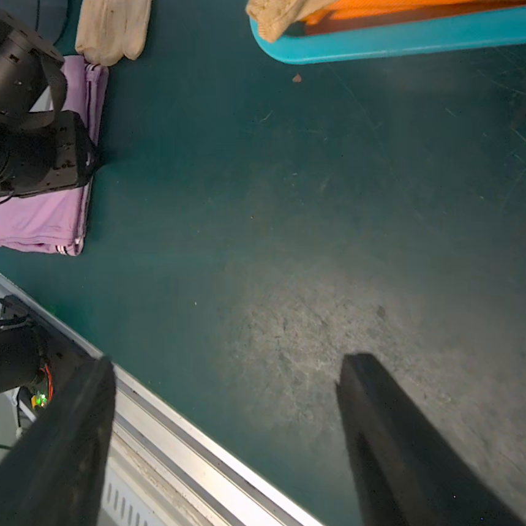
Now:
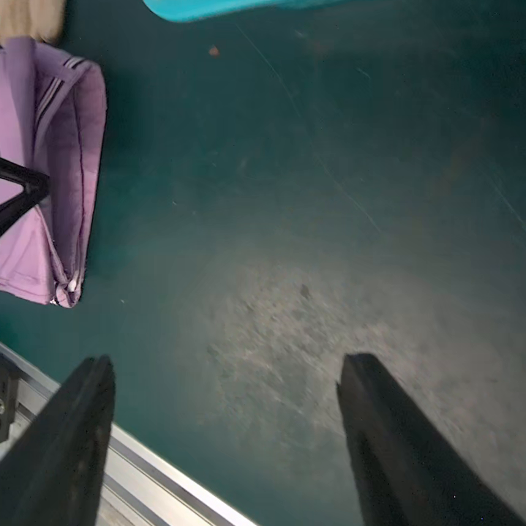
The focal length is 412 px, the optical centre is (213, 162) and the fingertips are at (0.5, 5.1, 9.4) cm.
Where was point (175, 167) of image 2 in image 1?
[254, 183]
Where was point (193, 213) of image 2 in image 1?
[269, 227]
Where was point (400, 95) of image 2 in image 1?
[487, 136]
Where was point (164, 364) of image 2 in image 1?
[236, 365]
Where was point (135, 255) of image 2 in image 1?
[209, 260]
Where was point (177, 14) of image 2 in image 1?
[291, 58]
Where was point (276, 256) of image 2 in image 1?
[352, 275]
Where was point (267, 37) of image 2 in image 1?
[353, 71]
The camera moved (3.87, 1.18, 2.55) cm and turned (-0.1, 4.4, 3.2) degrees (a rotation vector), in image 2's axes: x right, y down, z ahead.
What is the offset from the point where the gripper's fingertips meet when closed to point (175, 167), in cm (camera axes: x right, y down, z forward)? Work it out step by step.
In image 1: (254, 183)
Lens distortion: small
Corrected for the turn = (254, 183) rotated by (0.1, -4.4, -3.2) degrees = (223, 181)
Disparity in x = 223 - 175 = 48 px
Pixels from centre = 223 - 213 = 10 px
Depth = (focal length * move right - pixels from centre * move ahead) / disparity = (412 * 3.87 - 10 * 2.55) / 48 = (1594.44 - 25.5) / 48 = 1568.94 / 48 = 32.7 cm
Right of the camera = (x - centre x) * depth / focal length = (175 - 213) * 32.7 / 412 = -3.0 cm
Down from the camera = (y - centre y) * depth / focal length = (167 - 162) * 32.7 / 412 = 0.4 cm
Offset = (right, down, depth) - fingertips = (-3.0, 0.4, 32.7) - (0.5, 5.1, 9.4) = (-3.5, -4.7, 23.3) cm
If I closed now, would that point be between the fingertips? no
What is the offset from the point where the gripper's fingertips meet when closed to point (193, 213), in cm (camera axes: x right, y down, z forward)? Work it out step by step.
In image 1: (269, 227)
Lens distortion: small
Corrected for the turn = (269, 227) rotated by (0.1, -4.4, -3.2) degrees = (241, 223)
Disparity in x = 241 - 193 = 48 px
Pixels from centre = 241 - 213 = 28 px
Depth = (focal length * move right - pixels from centre * move ahead) / disparity = (412 * 3.87 - 28 * 2.55) / 48 = (1594.44 - 71.4) / 48 = 1523.04 / 48 = 31.7 cm
Right of the camera ≈ -1.5 cm
Down from the camera ≈ 3.6 cm
Offset = (right, down, depth) - fingertips = (-1.5, 3.6, 31.7) - (0.5, 5.1, 9.4) = (-2.0, -1.5, 22.3) cm
If I closed now, would that point be between the fingertips? no
